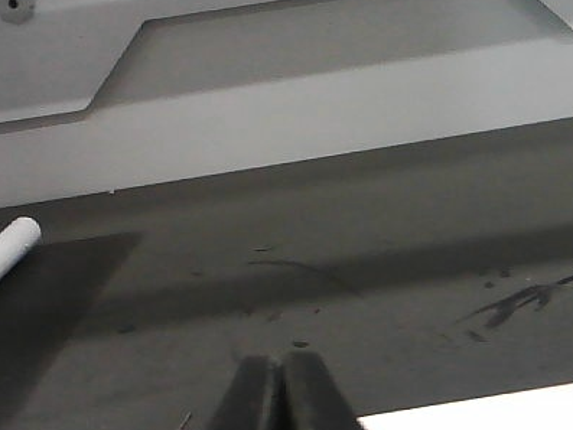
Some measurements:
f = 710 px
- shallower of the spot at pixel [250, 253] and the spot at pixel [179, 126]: spot at pixel [250, 253]
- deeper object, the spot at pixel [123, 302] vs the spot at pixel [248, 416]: spot at pixel [123, 302]
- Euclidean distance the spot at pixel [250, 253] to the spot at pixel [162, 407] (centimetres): 28.0
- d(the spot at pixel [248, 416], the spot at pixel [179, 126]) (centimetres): 99.6
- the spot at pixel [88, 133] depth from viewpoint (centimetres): 105.9
